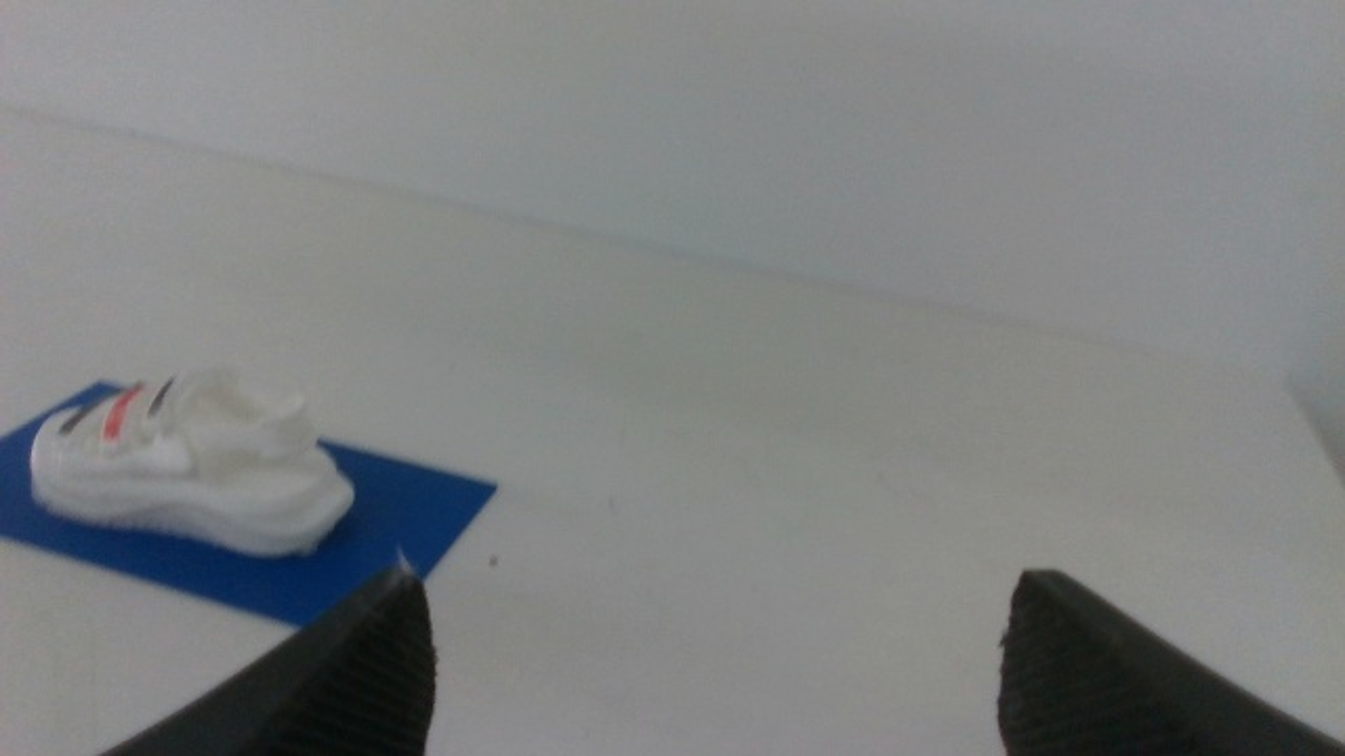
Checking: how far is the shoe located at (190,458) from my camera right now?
roughly 13.4 inches

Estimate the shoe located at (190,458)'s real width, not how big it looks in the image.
roughly 2.5 inches

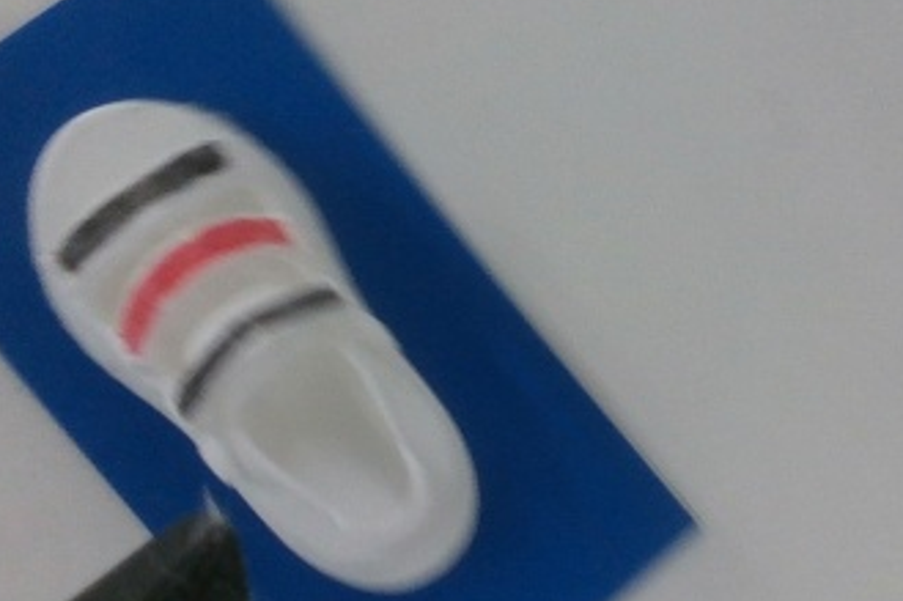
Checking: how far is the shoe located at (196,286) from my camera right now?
roughly 10.2 inches

